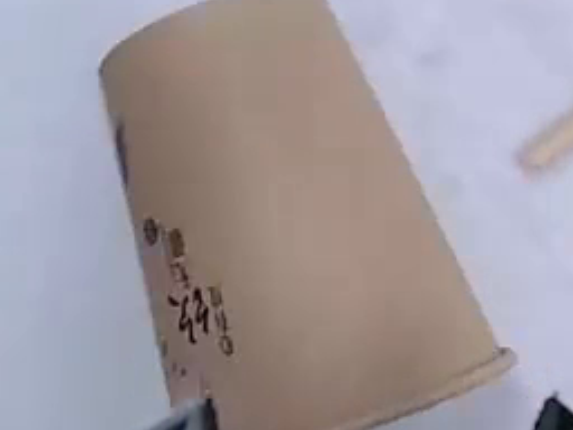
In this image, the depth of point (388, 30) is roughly 0.223 m.
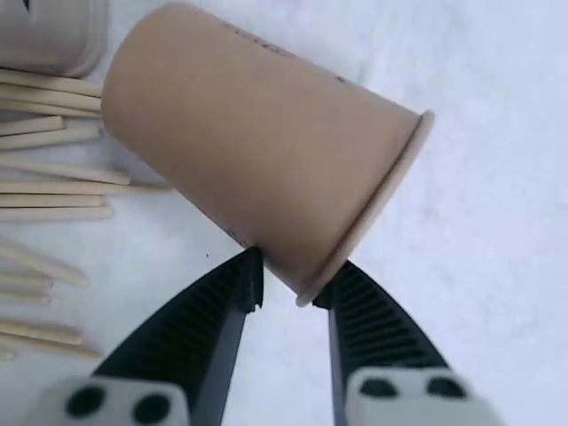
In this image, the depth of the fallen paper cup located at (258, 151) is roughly 0.117 m.
